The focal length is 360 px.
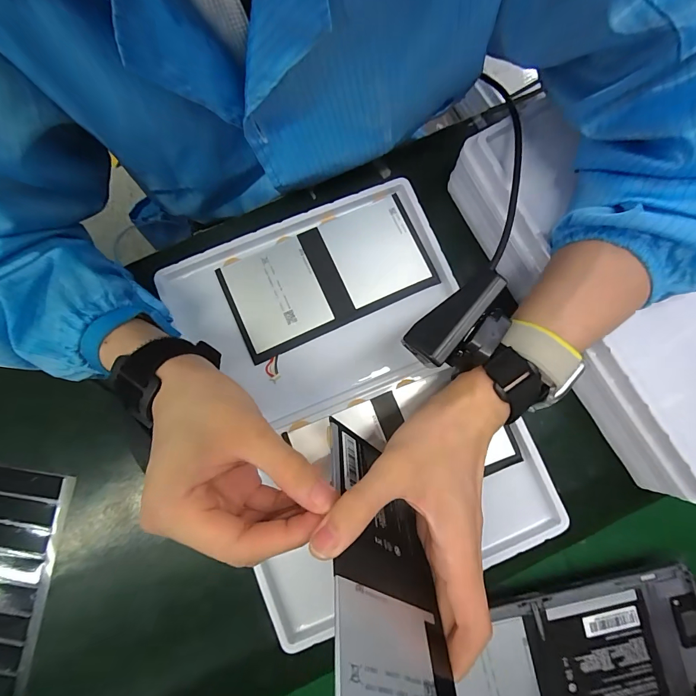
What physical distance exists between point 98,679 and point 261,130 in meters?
0.443

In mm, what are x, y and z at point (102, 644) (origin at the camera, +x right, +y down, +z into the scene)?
(-198, 239, 292)

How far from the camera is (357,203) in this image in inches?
12.97

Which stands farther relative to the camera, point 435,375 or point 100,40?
point 435,375

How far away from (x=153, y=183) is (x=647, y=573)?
521 mm

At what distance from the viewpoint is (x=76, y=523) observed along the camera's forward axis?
30.3cm

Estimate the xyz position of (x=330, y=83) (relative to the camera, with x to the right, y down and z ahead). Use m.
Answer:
(-0.012, -0.179, 0.246)

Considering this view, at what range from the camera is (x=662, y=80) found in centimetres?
21.4

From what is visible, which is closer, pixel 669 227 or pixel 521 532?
pixel 669 227

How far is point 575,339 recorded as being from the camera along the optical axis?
0.227m

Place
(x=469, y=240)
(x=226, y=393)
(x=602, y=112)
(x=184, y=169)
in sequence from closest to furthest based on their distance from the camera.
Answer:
(x=226, y=393), (x=602, y=112), (x=184, y=169), (x=469, y=240)

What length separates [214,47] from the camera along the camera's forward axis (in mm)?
218

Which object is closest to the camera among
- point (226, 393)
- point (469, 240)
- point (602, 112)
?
point (226, 393)

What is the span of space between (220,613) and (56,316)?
10.32 inches

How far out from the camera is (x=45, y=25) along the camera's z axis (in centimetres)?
18.2

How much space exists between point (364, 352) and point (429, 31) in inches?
8.58

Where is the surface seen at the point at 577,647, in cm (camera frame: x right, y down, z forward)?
(17.9, 23.3, 28.3)

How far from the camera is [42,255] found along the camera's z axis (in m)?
0.255

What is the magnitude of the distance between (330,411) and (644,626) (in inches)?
11.71

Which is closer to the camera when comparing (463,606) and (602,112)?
(463,606)

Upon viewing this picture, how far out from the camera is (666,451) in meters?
0.267

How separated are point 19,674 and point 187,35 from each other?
474mm

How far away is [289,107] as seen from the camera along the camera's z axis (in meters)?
0.254
